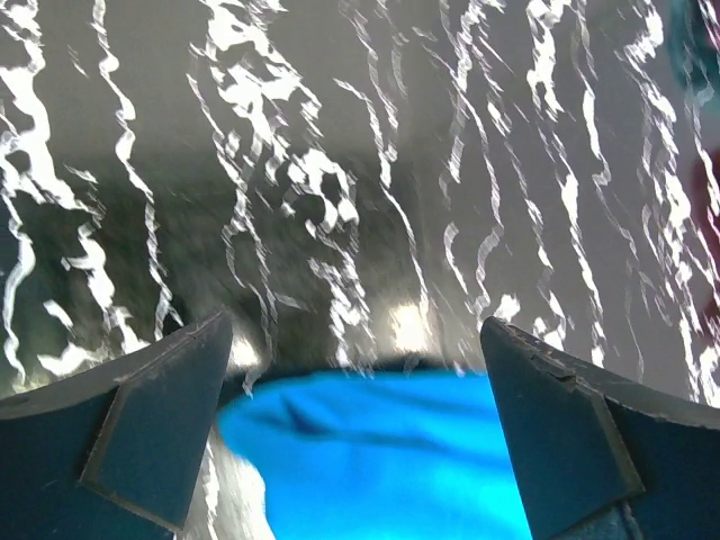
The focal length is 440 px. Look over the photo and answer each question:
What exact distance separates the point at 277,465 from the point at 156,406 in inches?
2.75

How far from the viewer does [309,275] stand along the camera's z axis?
0.770ft

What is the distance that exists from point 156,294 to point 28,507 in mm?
150

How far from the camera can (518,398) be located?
0.387 feet

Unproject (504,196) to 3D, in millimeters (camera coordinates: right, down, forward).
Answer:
(95, -52, 292)

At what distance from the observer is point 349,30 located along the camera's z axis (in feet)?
0.841

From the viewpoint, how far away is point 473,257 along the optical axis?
27.8 centimetres

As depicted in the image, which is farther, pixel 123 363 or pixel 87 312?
pixel 87 312

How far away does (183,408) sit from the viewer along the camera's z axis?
0.111m

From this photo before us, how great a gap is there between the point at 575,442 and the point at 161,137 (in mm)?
212

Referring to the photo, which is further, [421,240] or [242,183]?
[421,240]

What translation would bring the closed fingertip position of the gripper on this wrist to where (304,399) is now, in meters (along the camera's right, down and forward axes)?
(-0.021, 0.032, 0.029)

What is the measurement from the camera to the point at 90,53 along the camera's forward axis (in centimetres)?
20.2

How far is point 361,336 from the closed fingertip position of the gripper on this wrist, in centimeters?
9.5

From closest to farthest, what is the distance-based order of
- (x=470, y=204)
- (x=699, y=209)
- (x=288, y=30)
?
(x=288, y=30), (x=470, y=204), (x=699, y=209)

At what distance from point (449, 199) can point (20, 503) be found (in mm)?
249

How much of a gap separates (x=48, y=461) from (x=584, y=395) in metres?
0.091

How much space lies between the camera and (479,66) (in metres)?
0.293

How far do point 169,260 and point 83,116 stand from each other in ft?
0.248

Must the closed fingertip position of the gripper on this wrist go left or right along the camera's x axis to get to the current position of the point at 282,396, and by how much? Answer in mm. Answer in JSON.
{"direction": "left", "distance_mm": 30}

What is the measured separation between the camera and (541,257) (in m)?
0.300

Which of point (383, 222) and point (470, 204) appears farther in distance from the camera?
point (470, 204)

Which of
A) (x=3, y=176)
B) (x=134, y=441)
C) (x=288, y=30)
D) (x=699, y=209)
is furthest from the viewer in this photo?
(x=699, y=209)

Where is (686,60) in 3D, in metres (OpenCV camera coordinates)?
(0.290, -0.191, 0.387)

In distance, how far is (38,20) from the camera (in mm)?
195

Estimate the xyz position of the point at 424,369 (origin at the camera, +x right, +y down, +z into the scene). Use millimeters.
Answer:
(37, 56, 257)

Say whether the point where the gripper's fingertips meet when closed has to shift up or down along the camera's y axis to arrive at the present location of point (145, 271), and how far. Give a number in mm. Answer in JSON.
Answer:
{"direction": "up", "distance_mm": 20}
